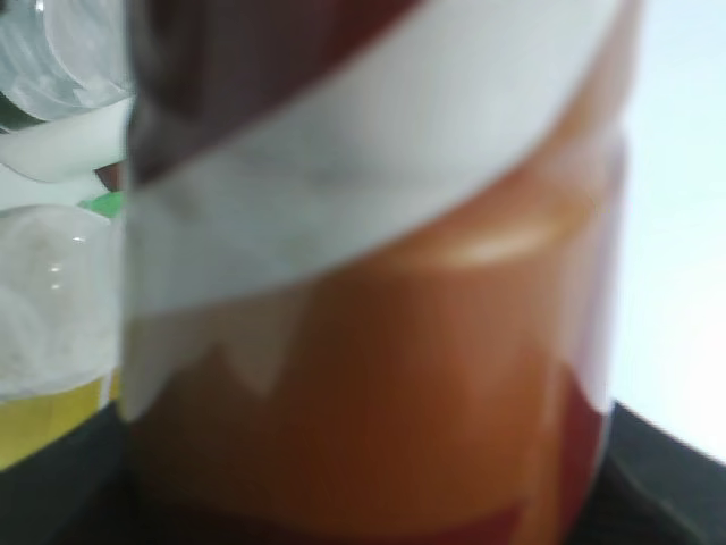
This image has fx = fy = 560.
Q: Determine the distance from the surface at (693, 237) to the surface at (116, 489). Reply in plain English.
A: The real-world distance between the surface at (693, 237) and the surface at (116, 489) is approximately 55 cm.
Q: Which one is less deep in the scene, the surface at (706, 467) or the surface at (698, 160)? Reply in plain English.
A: In the depth comparison of the surface at (706, 467) and the surface at (698, 160), the closer one is the surface at (706, 467).
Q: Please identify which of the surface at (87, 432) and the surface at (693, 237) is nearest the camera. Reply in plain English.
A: The nearer to the camera, of the surface at (87, 432) and the surface at (693, 237), is the surface at (87, 432).
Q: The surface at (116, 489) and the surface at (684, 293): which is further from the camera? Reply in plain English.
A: Checking the surface at (116, 489) against the surface at (684, 293), the farther from the camera turns out to be the surface at (684, 293).
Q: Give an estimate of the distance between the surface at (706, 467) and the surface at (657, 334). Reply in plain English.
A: The segment joining the surface at (706, 467) and the surface at (657, 334) has a length of 51 cm.
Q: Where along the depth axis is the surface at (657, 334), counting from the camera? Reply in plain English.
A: The surface at (657, 334) is at a depth of 52 cm.
